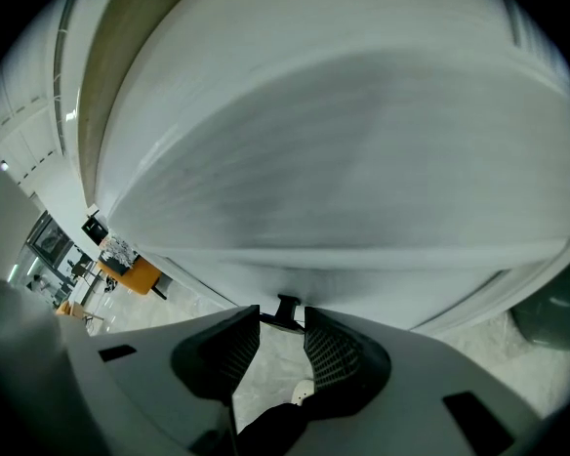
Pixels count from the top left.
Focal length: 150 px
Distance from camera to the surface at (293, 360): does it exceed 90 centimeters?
No
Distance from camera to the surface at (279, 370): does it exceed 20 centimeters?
Yes
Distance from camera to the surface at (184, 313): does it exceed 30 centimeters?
Yes
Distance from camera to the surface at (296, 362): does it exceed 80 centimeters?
No
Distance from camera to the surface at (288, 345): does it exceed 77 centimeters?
No
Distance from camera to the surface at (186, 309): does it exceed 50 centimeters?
Yes
